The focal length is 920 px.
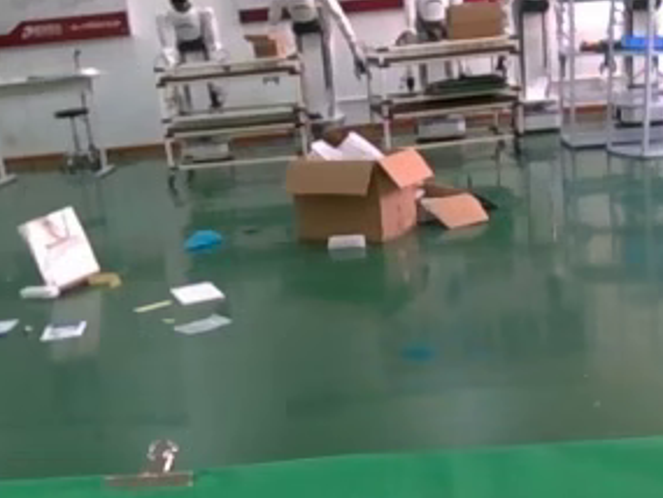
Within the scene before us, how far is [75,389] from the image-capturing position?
3.100 m

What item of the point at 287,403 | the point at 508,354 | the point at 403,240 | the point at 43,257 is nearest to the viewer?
the point at 287,403

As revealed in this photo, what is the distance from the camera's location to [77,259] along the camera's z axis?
4158 millimetres

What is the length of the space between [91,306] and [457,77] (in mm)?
3954

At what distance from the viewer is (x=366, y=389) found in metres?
2.935

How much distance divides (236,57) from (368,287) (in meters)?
3.427

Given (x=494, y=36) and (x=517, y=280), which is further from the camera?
(x=494, y=36)

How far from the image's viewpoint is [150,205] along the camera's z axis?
581.6 centimetres

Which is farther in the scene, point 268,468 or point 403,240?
point 403,240

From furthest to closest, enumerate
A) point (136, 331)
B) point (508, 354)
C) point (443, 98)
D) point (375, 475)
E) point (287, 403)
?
point (443, 98) > point (136, 331) > point (508, 354) > point (287, 403) > point (375, 475)

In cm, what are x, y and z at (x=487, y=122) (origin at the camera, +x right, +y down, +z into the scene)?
(121.8, -97.9, 714.2)

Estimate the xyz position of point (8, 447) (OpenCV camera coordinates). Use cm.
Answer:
(-96.2, 59.5, 271.5)

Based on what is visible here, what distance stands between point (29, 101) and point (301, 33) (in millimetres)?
2092

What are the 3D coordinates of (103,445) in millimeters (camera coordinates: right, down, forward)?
(-670, 581, 2680)

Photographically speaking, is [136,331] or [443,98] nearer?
[136,331]

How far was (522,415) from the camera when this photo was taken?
2.660m

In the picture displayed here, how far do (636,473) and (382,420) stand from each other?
2.043 metres

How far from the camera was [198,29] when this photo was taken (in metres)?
6.844

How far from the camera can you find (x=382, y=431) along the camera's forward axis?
2628 mm

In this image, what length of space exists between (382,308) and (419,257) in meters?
0.711

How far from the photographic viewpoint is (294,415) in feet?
9.115

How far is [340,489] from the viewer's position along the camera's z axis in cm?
71.1

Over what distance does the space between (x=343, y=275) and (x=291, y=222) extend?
109.7cm
